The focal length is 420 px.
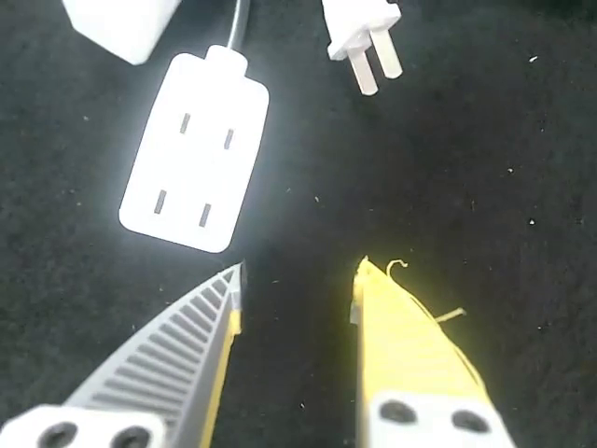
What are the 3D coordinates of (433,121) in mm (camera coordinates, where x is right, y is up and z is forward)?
(52, 34, 152)

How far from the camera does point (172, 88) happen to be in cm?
10.9

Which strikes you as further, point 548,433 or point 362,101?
point 548,433

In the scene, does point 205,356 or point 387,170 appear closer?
point 205,356

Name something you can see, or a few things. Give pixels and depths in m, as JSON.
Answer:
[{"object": "white double socket", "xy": [196, 153], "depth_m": 0.110}]

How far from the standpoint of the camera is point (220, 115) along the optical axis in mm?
112

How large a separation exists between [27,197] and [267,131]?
72mm

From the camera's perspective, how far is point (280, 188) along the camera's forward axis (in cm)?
13.9

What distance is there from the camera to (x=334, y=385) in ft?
0.503

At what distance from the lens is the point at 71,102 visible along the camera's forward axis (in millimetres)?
120

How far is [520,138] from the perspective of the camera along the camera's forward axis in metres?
0.163

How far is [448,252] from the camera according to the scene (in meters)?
0.160

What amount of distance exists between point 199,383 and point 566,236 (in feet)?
0.529

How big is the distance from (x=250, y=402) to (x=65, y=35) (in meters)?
0.126

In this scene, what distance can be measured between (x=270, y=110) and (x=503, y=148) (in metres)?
0.091

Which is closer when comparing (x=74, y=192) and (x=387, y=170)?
(x=74, y=192)

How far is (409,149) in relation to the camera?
15.1 cm

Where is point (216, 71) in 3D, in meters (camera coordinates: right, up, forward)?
(-0.019, 0.039, 0.114)
